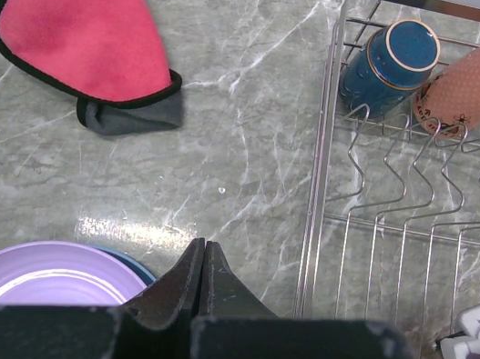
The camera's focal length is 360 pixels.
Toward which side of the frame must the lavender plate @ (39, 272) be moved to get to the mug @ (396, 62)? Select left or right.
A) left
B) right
B) right
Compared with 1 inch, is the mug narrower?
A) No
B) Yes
A) No
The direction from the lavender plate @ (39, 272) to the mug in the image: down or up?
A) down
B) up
B) up
